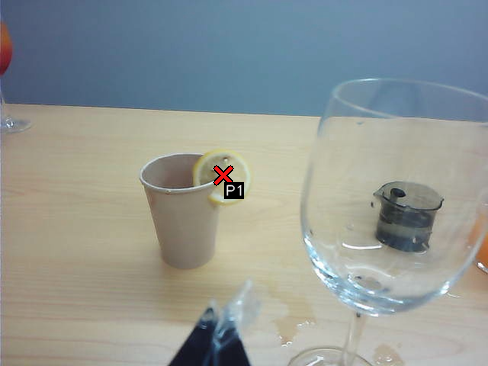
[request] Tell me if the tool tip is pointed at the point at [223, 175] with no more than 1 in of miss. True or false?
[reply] false
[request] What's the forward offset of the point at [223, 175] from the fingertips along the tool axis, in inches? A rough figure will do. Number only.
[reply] 8
